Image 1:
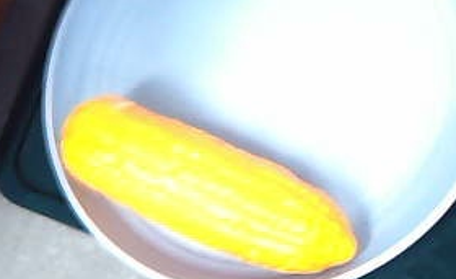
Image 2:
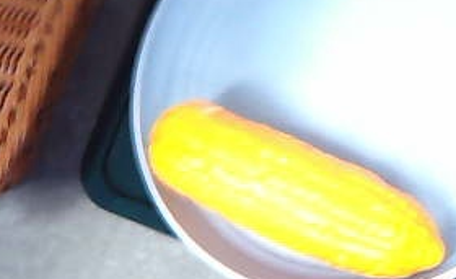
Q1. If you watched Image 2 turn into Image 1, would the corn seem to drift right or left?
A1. left

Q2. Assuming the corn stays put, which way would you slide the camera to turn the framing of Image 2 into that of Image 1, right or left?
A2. right

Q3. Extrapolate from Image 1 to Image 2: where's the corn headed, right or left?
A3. right

